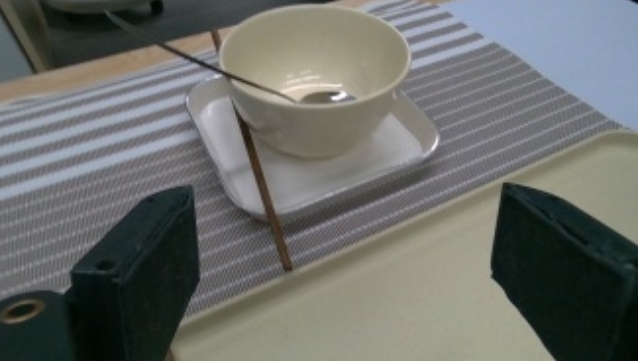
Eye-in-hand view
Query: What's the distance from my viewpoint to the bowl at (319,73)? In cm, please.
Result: Roughly 32.5 cm
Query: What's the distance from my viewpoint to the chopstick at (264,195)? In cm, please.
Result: Roughly 24.8 cm
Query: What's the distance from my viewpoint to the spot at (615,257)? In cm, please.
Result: Roughly 6.9 cm
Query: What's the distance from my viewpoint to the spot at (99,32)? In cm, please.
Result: Roughly 163.8 cm
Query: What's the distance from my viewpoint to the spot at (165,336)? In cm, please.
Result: Roughly 8.0 cm
